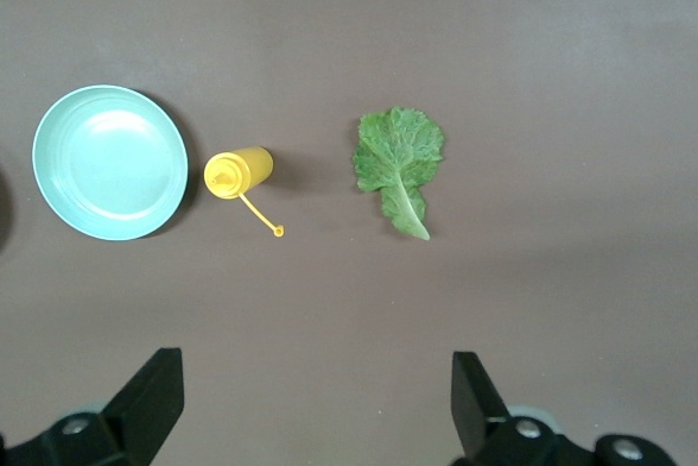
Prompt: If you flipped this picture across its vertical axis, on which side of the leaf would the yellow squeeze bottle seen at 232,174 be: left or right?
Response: Right

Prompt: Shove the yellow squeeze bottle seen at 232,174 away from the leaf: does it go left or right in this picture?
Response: Left

